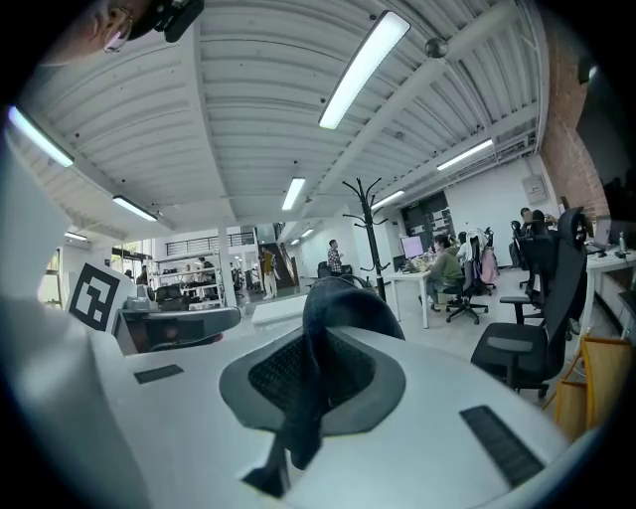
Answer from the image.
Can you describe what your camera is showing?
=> A fisheye view of an open-plan office with a white corrugated ceiling, desks, black office chairs, a dark coat rack and several people in the background.
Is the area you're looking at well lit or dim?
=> Well lit
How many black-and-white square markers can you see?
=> One
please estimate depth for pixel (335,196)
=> The photo places pixel (335,196) at a depth of 3.66 meters.
